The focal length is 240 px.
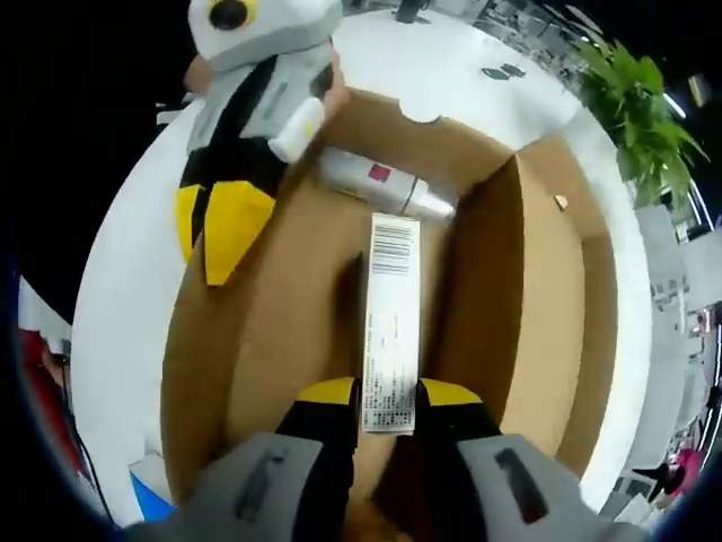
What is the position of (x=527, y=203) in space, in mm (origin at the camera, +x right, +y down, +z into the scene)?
(94, -46, 125)

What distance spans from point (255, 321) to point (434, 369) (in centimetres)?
14.0

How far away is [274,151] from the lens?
89 mm

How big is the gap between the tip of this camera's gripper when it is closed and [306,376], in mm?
73

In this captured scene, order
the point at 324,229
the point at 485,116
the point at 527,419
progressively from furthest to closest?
1. the point at 485,116
2. the point at 324,229
3. the point at 527,419

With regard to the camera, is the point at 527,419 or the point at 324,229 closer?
the point at 527,419

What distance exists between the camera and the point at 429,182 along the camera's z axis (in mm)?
190

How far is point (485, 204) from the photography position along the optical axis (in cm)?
16.2

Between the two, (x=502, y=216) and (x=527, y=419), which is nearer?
(x=527, y=419)

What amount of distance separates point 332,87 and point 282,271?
0.134 metres

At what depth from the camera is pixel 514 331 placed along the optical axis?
10.3 cm

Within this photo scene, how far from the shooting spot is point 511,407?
9.3 cm

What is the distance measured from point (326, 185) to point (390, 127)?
7.5cm

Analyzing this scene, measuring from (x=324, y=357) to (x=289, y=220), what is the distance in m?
0.112

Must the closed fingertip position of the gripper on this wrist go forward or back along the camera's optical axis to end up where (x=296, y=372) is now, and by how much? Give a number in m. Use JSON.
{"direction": "forward", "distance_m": 0.029}

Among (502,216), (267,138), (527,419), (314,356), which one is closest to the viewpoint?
(267,138)

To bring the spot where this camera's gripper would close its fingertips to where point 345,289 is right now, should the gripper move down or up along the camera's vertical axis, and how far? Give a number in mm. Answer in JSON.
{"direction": "up", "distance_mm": 45}

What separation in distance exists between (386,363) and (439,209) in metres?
0.137

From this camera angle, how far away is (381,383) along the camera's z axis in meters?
0.111

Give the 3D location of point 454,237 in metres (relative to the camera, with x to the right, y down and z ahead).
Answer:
(0.067, -0.035, 0.203)

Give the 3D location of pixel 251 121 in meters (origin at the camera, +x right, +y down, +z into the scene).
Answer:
(-0.060, -0.073, 0.083)

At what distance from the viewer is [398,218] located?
0.440 ft

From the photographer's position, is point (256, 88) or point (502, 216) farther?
point (502, 216)

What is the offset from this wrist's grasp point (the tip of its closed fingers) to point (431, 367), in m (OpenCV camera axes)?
(0.030, 0.015, 0.045)

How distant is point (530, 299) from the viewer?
0.110 meters

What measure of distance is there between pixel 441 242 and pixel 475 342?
0.328 ft

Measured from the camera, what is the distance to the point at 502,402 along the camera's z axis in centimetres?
9.2
